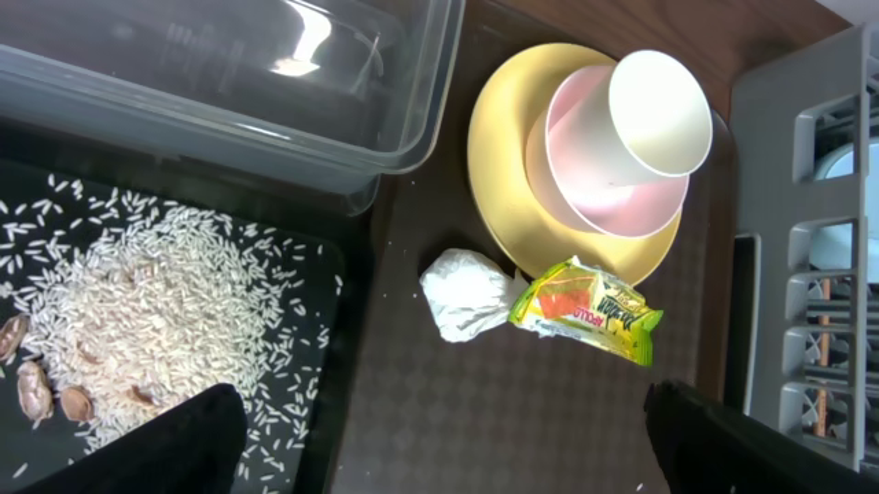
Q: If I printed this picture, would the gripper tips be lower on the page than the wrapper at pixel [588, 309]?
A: Yes
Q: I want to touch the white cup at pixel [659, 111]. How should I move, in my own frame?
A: 133 mm right, 28 mm up, 210 mm forward
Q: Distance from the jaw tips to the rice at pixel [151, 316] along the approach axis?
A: 119 mm
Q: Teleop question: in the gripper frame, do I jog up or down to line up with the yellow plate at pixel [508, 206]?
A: Down
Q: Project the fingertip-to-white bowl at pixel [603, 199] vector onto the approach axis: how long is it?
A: 228 mm
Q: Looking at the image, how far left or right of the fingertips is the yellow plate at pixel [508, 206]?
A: 46 mm right
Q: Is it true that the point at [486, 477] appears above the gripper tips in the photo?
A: No
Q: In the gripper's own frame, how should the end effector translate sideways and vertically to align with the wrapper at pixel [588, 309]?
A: 97 mm right, 94 mm down
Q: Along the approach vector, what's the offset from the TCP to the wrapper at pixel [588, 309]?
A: 177 mm
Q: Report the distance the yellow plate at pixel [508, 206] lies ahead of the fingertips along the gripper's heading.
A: 222 mm
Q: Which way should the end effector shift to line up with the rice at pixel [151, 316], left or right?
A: Left
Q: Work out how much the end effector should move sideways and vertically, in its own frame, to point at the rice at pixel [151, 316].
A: 151 mm left, 60 mm down
